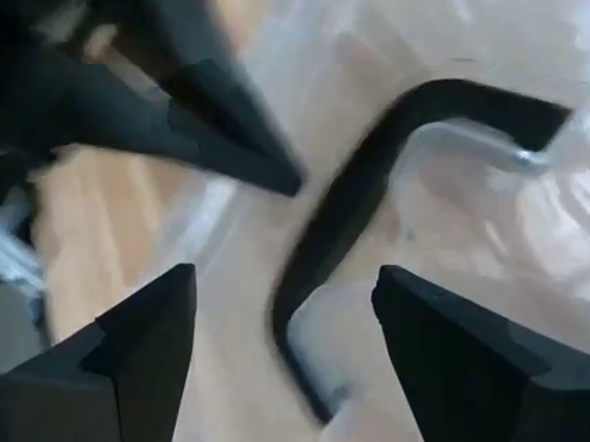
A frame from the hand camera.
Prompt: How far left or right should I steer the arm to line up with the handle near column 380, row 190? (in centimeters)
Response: Right by 2.8 cm

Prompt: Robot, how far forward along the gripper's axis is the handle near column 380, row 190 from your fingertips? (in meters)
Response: 0.030 m

